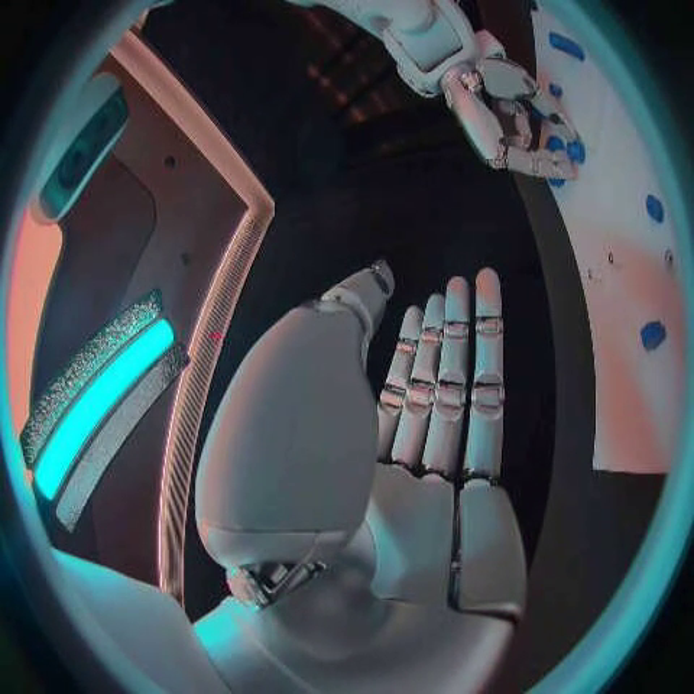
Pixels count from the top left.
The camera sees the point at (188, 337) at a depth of 1.14 m.
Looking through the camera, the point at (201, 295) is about 1.19 m away.
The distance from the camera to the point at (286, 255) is 1.24 m.
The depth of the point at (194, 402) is 1.17 m.
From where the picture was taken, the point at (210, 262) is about 1.22 m away.
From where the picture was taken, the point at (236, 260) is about 1.37 m away.
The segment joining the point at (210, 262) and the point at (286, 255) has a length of 0.63 m.
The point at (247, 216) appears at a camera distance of 1.40 m.
